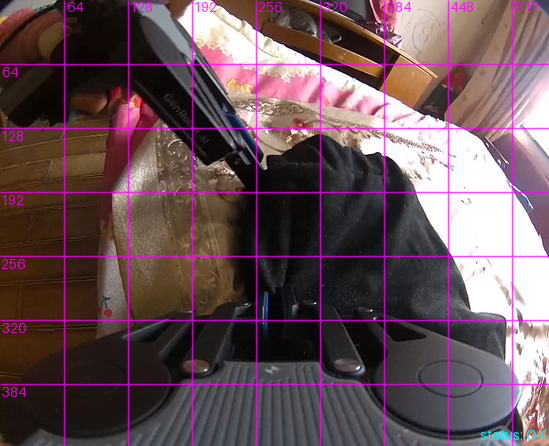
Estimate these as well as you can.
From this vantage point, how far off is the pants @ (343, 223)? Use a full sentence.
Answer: The distance between the lens and the pants @ (343, 223) is 14.7 cm.
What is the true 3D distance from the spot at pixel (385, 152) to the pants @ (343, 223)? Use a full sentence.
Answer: Measured point to point, the spot at pixel (385, 152) and the pants @ (343, 223) are 23.6 cm apart.
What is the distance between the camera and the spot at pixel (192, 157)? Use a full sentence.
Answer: Along the camera's viewing axis, the spot at pixel (192, 157) is 20.0 cm out.
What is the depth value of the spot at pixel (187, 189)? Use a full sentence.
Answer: The camera is separated from the spot at pixel (187, 189) by 18.5 cm.
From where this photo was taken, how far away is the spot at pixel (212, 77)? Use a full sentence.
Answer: From the viewpoint of this photo, the spot at pixel (212, 77) is 14.8 cm away.
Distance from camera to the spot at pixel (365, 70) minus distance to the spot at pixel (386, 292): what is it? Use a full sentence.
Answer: The offset in depth of the spot at pixel (365, 70) relative to the spot at pixel (386, 292) is 77.0 cm.
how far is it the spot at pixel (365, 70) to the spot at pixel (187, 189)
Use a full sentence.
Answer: The Euclidean distance from the spot at pixel (365, 70) to the spot at pixel (187, 189) measures 109.7 cm.
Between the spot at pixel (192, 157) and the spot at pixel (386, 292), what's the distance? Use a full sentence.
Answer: The spot at pixel (192, 157) and the spot at pixel (386, 292) are 17.6 cm apart.
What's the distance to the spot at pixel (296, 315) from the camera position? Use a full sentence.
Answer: From the lens, the spot at pixel (296, 315) is about 9.0 cm away.
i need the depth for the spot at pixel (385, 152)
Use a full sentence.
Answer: Relative to the camera, the spot at pixel (385, 152) sits at a depth of 32.3 cm.
